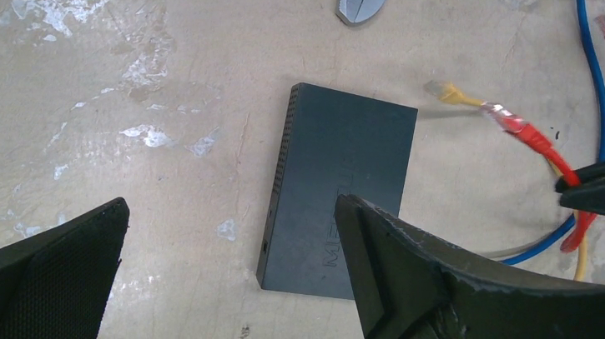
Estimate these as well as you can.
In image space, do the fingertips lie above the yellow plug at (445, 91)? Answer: no
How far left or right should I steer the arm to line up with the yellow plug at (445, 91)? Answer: 17.5 cm to the right
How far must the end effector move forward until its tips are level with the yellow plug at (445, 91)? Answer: 16.4 cm
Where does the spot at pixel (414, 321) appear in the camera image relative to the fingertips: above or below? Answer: below
